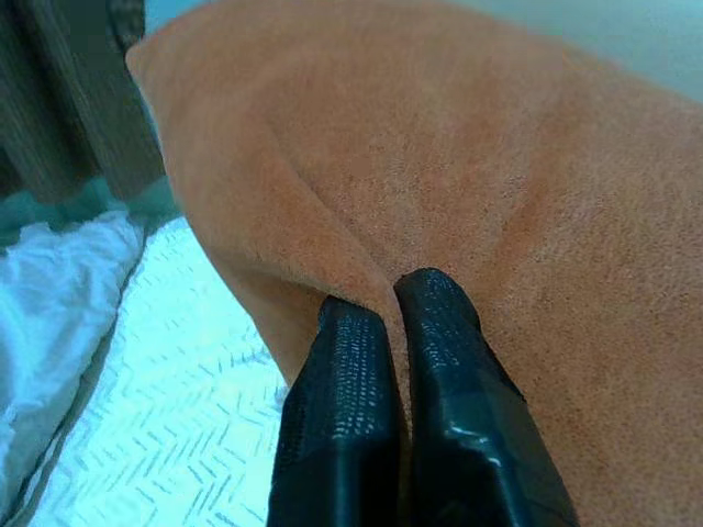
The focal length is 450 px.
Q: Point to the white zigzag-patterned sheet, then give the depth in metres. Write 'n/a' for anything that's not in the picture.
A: [175, 372], 0.523 m
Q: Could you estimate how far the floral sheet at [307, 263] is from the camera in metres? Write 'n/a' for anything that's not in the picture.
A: n/a
